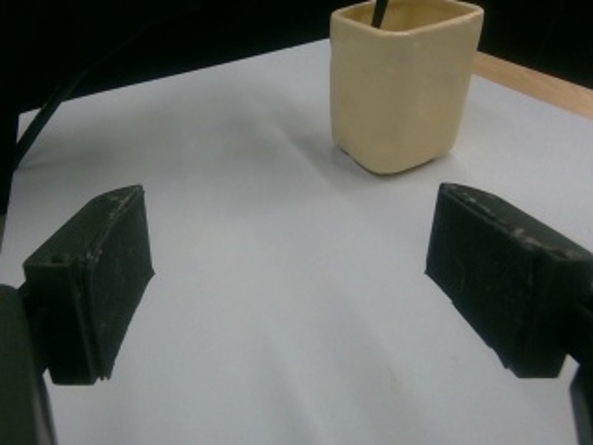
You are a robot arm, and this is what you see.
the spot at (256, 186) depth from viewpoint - 33.1cm
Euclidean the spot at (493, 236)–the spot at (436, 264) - 2.2cm
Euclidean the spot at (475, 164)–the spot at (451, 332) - 17.0cm
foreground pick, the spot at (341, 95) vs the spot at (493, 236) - the spot at (493, 236)
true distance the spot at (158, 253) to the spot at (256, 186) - 9.8cm
